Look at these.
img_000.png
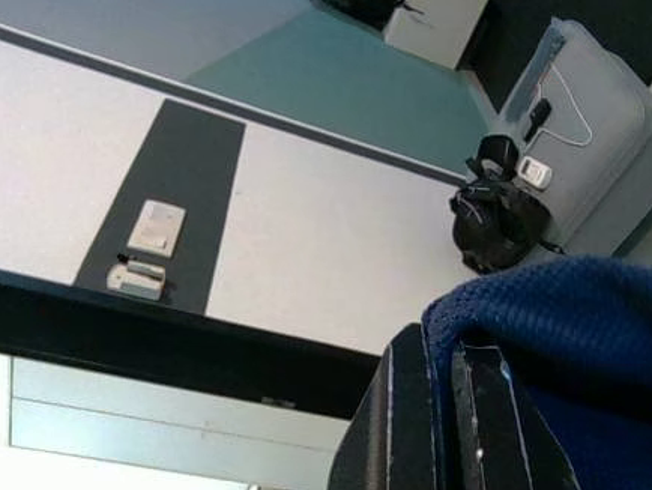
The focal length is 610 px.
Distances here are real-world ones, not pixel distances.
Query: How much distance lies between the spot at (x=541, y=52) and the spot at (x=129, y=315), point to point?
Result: Going straight from the spot at (x=541, y=52) to the spot at (x=129, y=315) covers 101.7cm.
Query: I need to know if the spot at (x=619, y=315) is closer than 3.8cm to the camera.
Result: nope
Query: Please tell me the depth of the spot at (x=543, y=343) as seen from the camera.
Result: The spot at (x=543, y=343) is at a depth of 8.7cm.
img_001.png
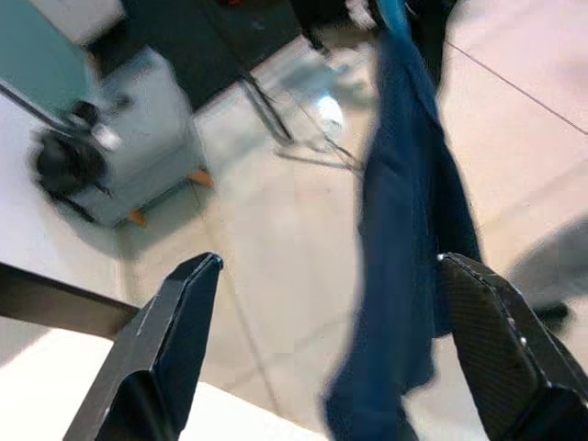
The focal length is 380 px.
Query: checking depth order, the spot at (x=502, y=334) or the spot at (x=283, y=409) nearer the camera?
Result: Comparing how far the spot at (x=502, y=334) and the spot at (x=283, y=409) are from the camera, the nearer is the spot at (x=502, y=334).
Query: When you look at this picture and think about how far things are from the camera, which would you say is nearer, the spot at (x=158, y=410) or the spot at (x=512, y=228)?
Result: Of the spot at (x=512, y=228) and the spot at (x=158, y=410), the one nearer the lens is the spot at (x=158, y=410).
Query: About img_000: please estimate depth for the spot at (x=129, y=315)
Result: Looking through the camera, the spot at (x=129, y=315) is about 99.0cm away.
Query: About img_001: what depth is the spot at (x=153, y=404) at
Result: Relative to the camera, the spot at (x=153, y=404) sits at a depth of 7.2cm.
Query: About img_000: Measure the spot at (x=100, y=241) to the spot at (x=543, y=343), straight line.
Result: In the real scene, the spot at (x=100, y=241) and the spot at (x=543, y=343) are separated by 107.4cm, point to point.
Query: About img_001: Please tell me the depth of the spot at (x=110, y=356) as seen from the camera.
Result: The camera is separated from the spot at (x=110, y=356) by 7.4cm.
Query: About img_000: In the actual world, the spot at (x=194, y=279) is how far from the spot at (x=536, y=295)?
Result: The estimated distance from the spot at (x=536, y=295) to the spot at (x=194, y=279) is 101.0cm.
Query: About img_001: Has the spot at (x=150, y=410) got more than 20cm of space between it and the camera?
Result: nope
